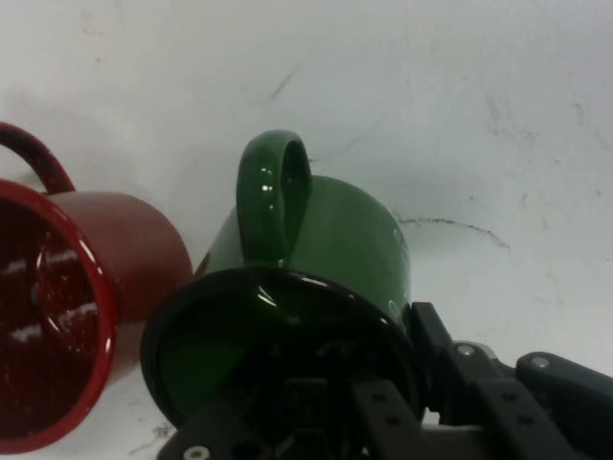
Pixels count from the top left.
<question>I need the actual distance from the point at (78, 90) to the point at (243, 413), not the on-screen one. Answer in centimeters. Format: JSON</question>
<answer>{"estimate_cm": 23}</answer>
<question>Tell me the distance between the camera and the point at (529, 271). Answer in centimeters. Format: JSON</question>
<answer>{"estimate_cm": 26}</answer>
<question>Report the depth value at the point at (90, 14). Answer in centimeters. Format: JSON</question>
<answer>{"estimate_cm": 29}</answer>
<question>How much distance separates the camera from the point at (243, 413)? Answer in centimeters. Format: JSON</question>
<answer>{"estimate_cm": 12}</answer>
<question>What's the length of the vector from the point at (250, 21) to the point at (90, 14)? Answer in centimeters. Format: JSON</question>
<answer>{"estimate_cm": 8}</answer>
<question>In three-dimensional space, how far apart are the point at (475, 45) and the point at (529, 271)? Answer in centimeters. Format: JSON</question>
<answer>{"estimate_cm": 10}</answer>
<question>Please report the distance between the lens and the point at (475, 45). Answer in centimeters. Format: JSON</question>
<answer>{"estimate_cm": 26}</answer>
